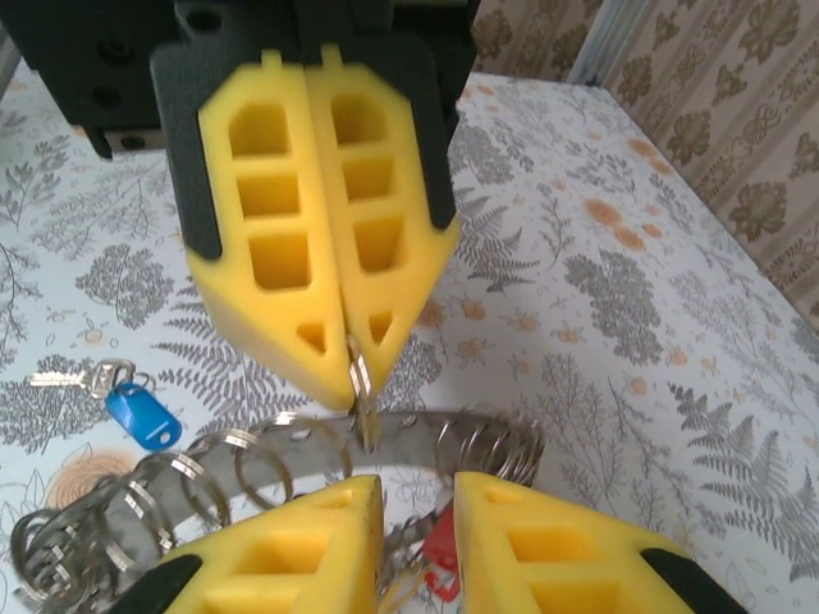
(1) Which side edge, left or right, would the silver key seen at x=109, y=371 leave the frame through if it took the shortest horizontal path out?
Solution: Left
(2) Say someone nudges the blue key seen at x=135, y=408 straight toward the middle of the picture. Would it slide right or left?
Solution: Right
